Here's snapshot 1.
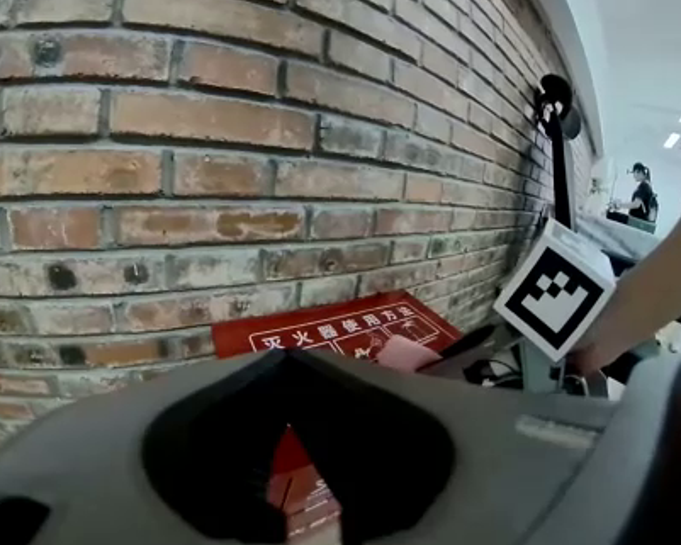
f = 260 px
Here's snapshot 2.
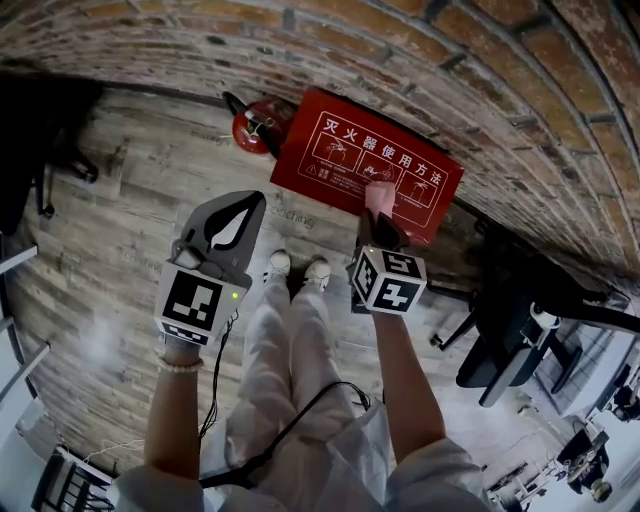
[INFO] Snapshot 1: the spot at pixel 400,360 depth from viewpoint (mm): 288
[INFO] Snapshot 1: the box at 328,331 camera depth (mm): 350
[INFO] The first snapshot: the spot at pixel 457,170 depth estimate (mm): 512
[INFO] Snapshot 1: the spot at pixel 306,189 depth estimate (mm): 319
